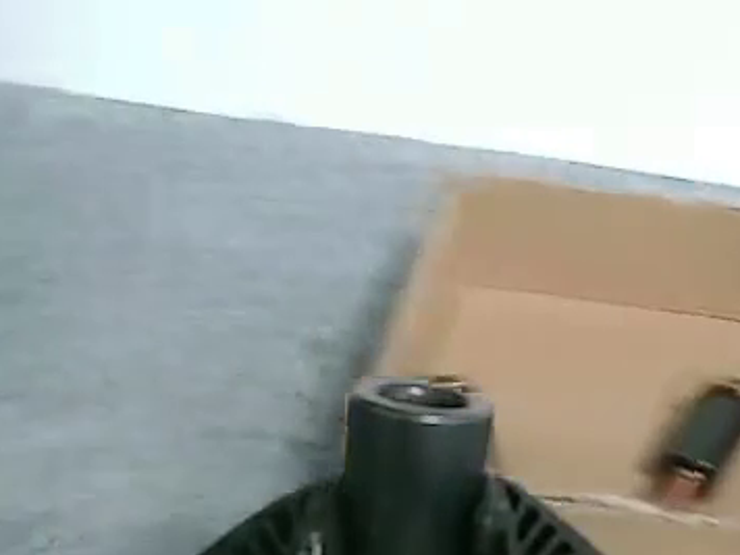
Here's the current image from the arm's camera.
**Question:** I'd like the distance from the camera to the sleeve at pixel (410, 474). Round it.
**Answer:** 5 in

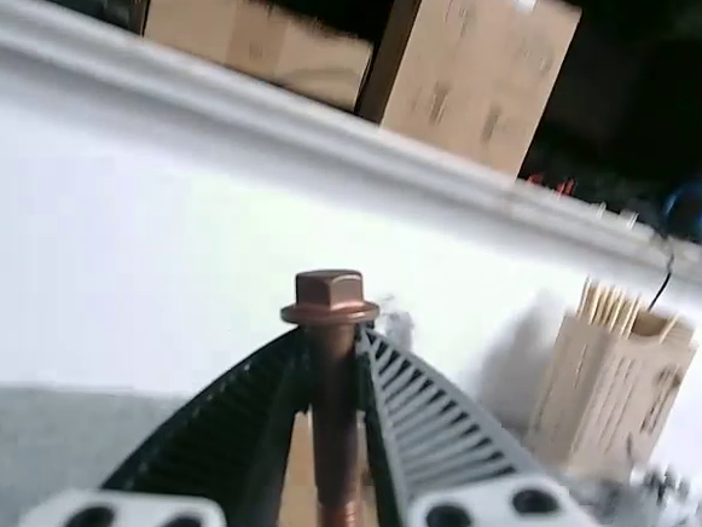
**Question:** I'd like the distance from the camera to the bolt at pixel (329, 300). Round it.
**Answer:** 5 in

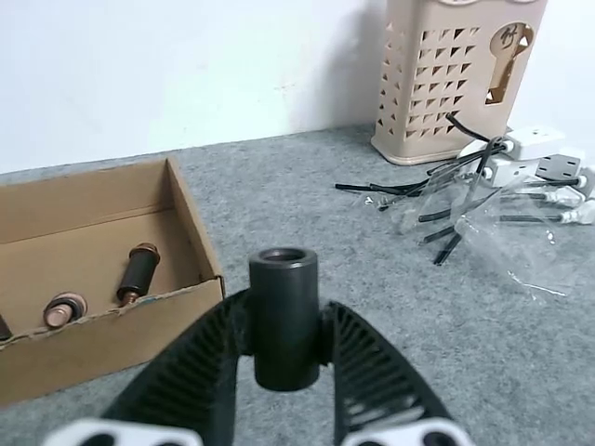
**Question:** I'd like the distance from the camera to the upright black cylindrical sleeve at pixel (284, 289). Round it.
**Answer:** 4 in

